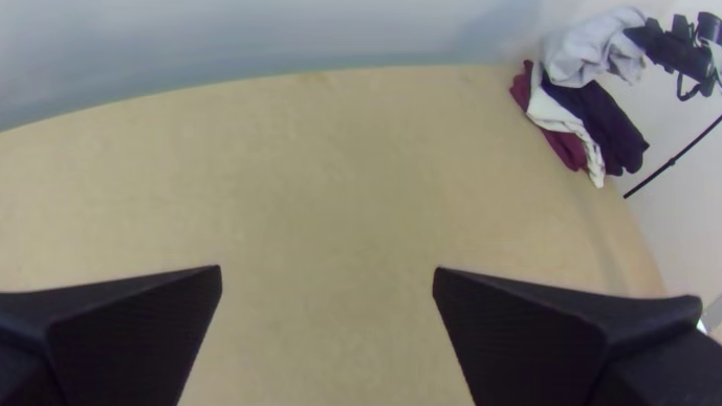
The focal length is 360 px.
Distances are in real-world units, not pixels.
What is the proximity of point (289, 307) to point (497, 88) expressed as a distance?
58.2 cm

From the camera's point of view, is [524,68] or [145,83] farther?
[524,68]

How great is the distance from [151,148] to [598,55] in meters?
0.73

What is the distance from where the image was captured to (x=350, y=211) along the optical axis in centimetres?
40.9

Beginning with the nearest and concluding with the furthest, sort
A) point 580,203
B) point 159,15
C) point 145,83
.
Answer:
point 159,15 < point 145,83 < point 580,203

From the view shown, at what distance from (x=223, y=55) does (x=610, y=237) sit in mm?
785

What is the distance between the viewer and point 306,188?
1.321ft

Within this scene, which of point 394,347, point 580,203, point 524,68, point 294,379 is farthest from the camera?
point 524,68

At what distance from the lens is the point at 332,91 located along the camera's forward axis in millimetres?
494

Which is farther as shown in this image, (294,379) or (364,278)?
(364,278)

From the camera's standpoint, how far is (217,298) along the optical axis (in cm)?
10.2

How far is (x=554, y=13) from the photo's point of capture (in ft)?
2.73

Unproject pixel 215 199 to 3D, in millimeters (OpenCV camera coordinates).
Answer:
(-152, -3, 357)

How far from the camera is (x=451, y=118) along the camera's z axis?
1.829 feet

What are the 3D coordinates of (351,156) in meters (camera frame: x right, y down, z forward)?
(-0.011, -0.058, 0.447)

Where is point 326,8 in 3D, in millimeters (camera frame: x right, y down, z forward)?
(-53, -328, 547)

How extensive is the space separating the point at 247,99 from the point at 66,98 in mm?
326

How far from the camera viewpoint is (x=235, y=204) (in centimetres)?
36.2

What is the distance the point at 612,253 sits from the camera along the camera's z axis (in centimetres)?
56.5

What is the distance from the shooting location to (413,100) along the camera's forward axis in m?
0.55

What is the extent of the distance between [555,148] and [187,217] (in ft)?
2.13

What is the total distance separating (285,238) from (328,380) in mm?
151

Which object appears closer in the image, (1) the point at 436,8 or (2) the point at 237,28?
(2) the point at 237,28
